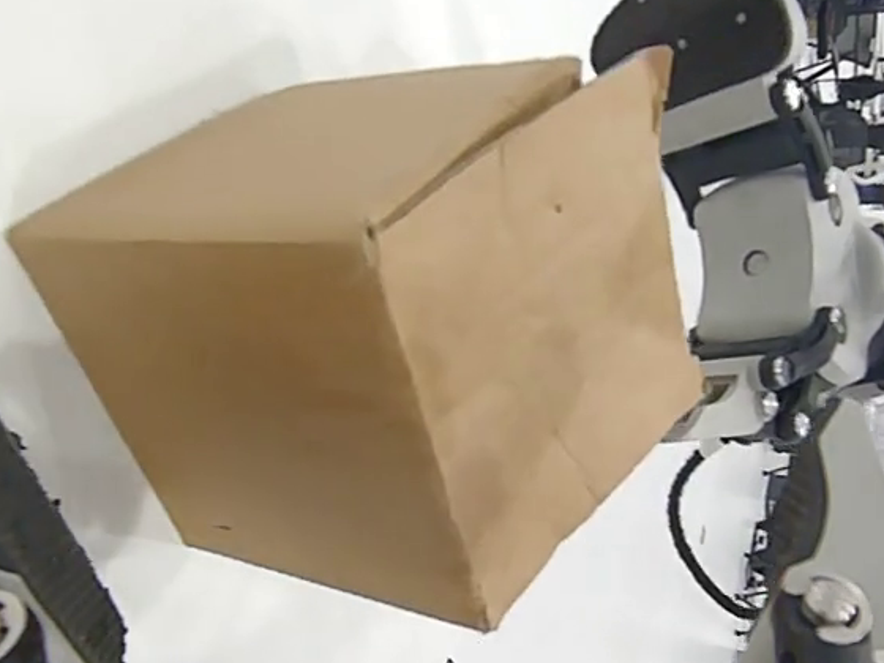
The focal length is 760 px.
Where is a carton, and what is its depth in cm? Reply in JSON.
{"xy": [355, 338], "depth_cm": 10.5}
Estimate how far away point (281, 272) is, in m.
0.104
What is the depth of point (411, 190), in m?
0.102
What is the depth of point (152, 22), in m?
0.153
